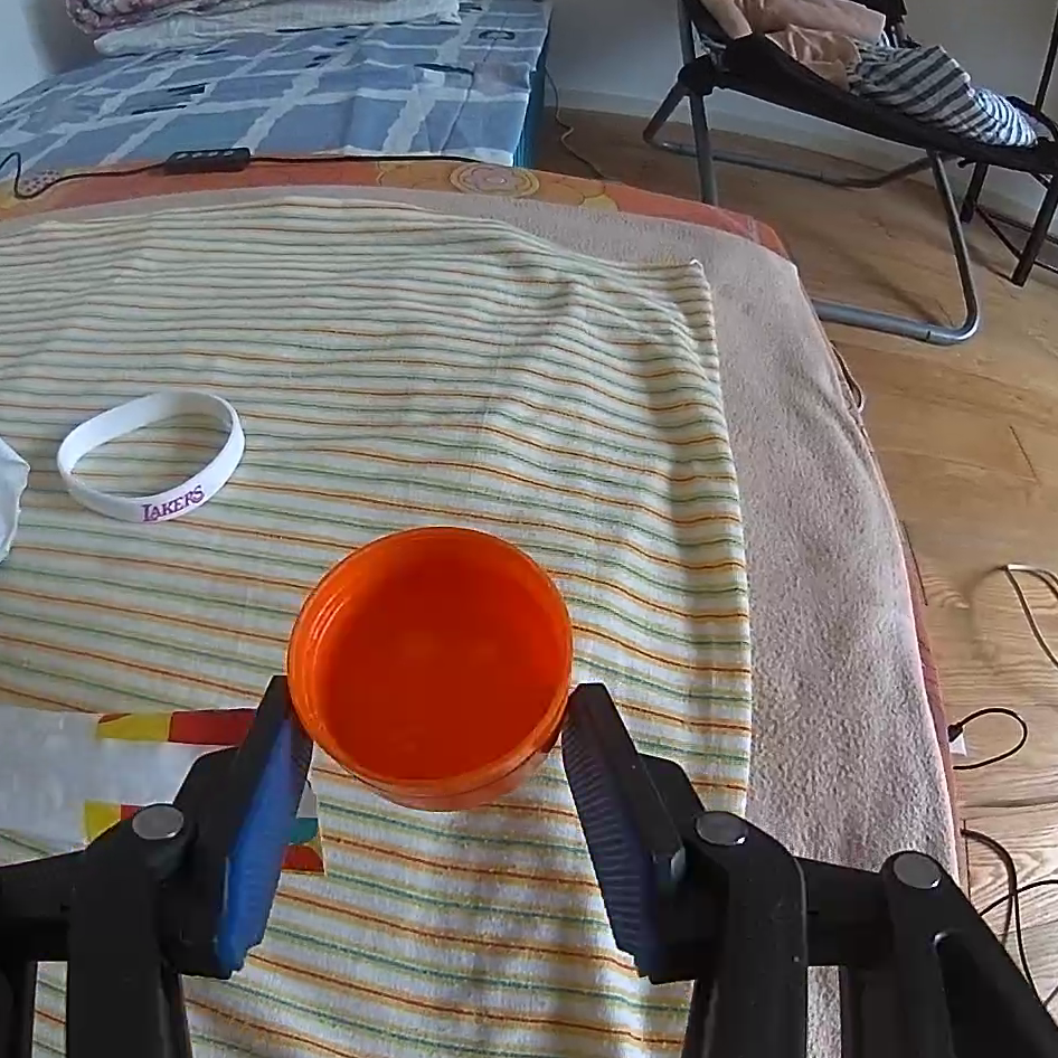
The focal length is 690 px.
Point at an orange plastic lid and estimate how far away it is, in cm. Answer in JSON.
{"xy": [434, 646], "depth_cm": 11.1}
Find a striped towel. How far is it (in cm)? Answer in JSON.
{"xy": [440, 1016], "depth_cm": 12.8}
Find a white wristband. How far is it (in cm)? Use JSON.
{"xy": [135, 415], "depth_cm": 24.3}
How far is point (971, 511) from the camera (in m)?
0.61
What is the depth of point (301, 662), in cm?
10.4
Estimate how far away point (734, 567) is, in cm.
20.4
